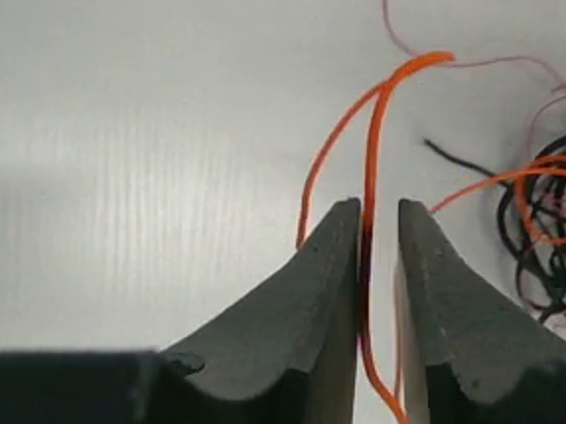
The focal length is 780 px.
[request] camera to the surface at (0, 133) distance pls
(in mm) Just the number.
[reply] 344
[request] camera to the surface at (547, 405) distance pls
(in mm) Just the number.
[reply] 37
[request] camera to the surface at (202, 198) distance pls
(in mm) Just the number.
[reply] 377
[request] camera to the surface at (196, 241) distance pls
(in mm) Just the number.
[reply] 376
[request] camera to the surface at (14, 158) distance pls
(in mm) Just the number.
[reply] 347
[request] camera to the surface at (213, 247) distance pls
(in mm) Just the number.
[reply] 380
